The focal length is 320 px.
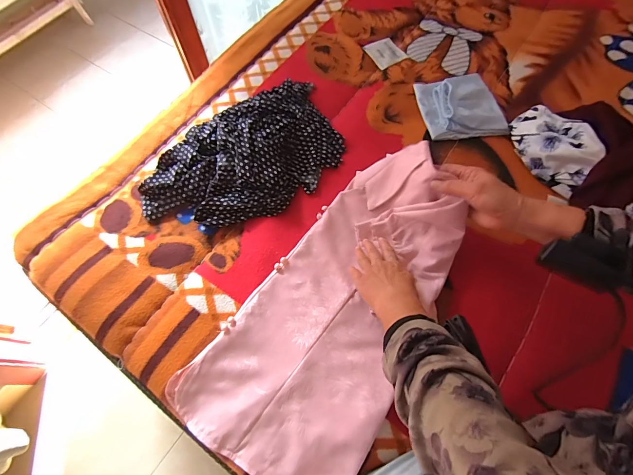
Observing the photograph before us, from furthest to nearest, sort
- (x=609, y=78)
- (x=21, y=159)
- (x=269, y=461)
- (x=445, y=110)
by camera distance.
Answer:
(x=21, y=159)
(x=609, y=78)
(x=445, y=110)
(x=269, y=461)

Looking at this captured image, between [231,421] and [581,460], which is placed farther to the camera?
[231,421]

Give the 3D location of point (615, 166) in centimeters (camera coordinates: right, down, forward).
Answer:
(47.2, -11.3, 52.7)

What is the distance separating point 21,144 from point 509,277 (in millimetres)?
1780

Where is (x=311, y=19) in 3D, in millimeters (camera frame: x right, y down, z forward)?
(-15, -518, 765)

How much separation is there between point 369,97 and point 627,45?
594 millimetres

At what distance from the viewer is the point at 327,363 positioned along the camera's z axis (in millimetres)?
449

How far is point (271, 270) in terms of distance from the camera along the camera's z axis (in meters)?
0.510

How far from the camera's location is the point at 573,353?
0.457m

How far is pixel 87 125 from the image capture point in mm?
1378

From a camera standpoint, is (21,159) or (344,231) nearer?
(344,231)

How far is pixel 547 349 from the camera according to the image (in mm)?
465

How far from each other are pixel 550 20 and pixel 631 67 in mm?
200

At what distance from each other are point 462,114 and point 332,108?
0.254 metres

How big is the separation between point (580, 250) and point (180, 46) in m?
0.956

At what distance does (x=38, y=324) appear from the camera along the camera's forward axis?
3.205 feet

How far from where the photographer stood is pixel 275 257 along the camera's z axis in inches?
20.58

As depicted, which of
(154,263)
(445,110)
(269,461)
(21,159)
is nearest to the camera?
(269,461)

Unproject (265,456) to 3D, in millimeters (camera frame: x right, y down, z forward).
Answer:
(-66, 278, 403)

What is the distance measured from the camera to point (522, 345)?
0.473 metres

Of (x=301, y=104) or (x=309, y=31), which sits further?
(x=309, y=31)

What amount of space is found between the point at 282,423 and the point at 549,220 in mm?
410

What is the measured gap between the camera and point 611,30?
0.750m
